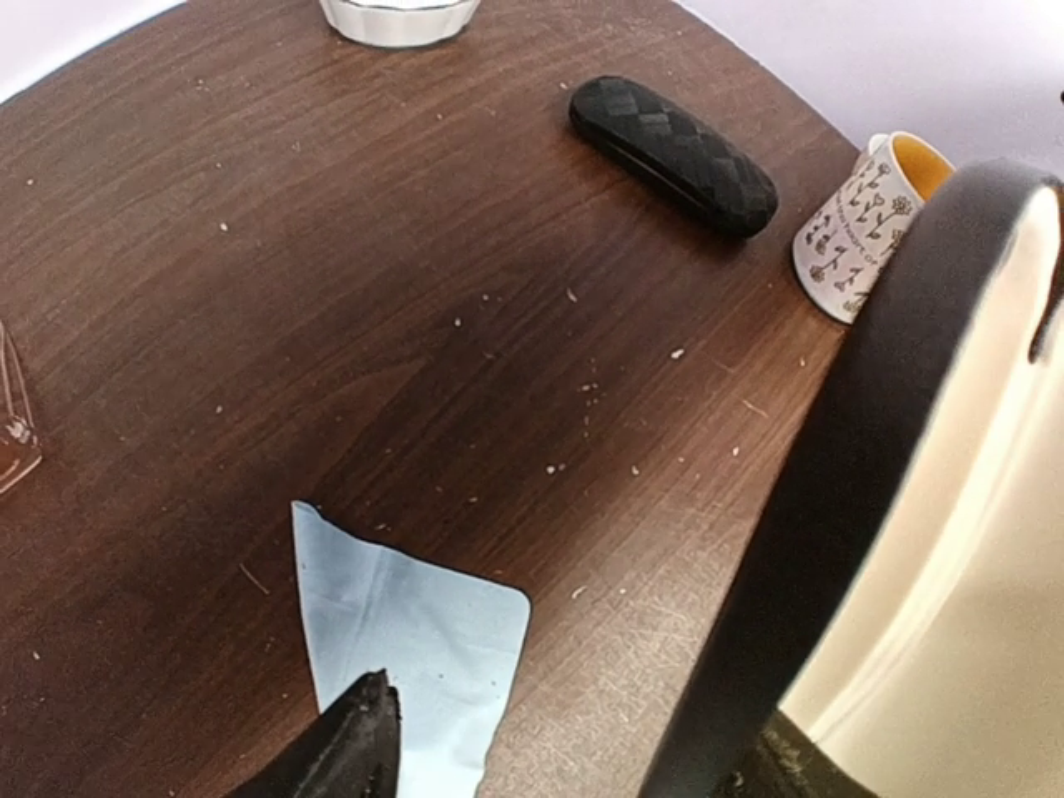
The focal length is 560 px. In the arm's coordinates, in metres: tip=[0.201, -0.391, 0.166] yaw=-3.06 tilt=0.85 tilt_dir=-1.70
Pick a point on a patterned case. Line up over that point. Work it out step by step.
Patterned case: pixel (629, 123)
Where the gripper would land: (470, 666)
Error right in the picture ≈ 0.077 m
Error up in the picture ≈ 0.321 m
Picture right, in the arm's axes = (cos(yaw), sin(yaw)) = (cos(-3.06), sin(-3.06)) = (-0.997, -0.082)
Picture up, in the arm's axes = (-sin(yaw), cos(yaw)) = (0.082, -0.997)
Move = error right × picture right + error up × picture up = 0.077 × (-0.997, -0.082) + 0.321 × (0.082, -0.997) = (-0.050, -0.326) m
New position = tip + move = (0.201, -0.391) + (-0.050, -0.326) = (0.151, -0.717) m
Length of the move = √((-0.050)² + (-0.326)²) = 0.330 m
Already lined up (within 0.02 m)? 0.330 ≥ 0.02, so no
